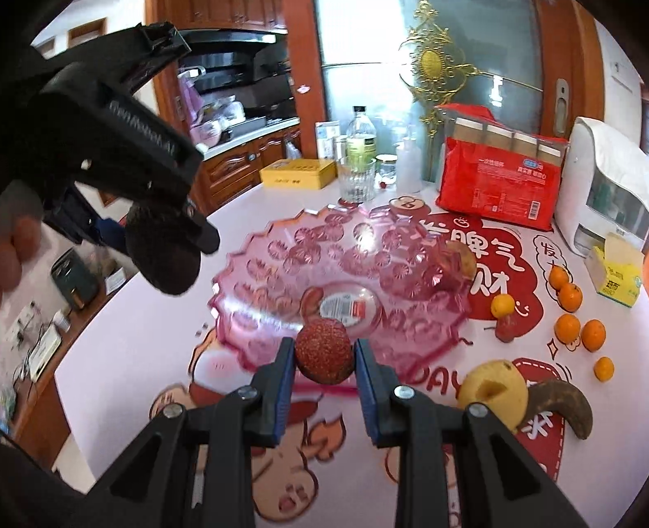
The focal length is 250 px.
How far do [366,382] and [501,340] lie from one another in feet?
0.812

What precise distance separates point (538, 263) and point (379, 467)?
42.1 cm

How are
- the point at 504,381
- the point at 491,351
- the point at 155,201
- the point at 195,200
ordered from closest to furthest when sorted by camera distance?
the point at 155,201, the point at 504,381, the point at 491,351, the point at 195,200

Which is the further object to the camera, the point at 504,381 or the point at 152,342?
the point at 152,342

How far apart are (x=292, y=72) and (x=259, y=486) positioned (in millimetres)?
878

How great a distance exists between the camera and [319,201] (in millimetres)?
547

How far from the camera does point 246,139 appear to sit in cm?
145.0

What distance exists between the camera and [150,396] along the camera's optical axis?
0.713ft

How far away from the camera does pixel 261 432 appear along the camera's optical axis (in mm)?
59

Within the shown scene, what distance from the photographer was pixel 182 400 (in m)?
0.217

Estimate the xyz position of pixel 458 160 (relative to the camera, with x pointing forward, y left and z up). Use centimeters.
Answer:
(40.4, -25.5, 20.2)

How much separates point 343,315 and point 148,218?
0.234 m

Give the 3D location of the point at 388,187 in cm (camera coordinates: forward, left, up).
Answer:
(58.6, -15.8, 19.0)

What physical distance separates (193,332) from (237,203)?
1.289 feet

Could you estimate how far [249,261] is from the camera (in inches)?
12.20

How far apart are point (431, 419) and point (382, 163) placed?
612 mm

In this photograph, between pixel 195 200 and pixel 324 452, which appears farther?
pixel 195 200

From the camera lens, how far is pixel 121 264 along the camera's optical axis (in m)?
1.201

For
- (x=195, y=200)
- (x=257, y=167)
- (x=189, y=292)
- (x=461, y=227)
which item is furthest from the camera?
(x=257, y=167)

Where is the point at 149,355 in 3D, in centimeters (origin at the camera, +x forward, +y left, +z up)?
(26.6, 24.1, -12.1)

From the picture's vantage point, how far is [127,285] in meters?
0.392

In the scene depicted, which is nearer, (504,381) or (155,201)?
(155,201)

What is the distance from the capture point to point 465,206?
0.444 m
